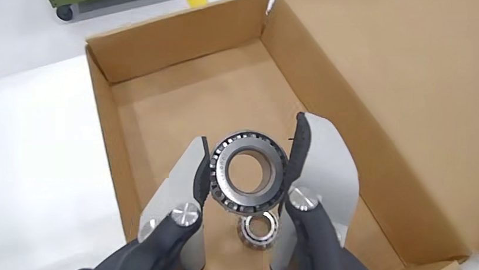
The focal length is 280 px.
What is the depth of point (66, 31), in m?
1.23
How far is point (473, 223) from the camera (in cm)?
18.2
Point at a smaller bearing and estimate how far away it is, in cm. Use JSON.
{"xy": [251, 239], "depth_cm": 23.2}
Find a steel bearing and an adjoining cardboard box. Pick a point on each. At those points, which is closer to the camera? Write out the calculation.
Steel bearing: pixel (253, 143), depth ≈ 12.6 cm
Adjoining cardboard box: pixel (460, 48), depth ≈ 23.5 cm
Compare the depths: 12.6 < 23.5
Closer to the camera: steel bearing
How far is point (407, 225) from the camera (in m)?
0.21
